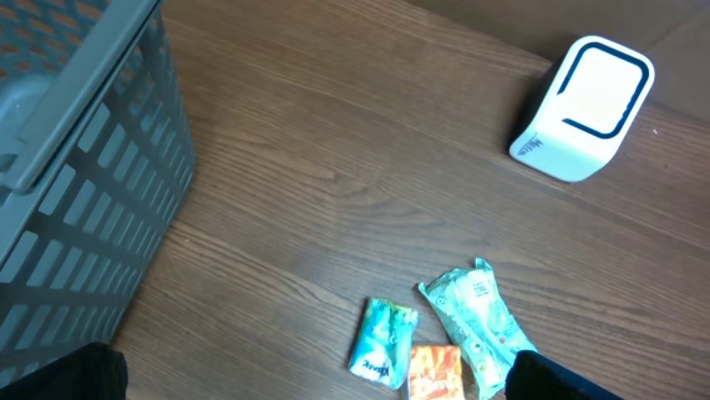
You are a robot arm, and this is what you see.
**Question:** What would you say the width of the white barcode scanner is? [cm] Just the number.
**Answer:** 9.3

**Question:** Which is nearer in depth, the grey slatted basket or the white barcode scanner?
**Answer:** grey slatted basket

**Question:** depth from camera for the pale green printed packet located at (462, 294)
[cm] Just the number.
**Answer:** 40.5

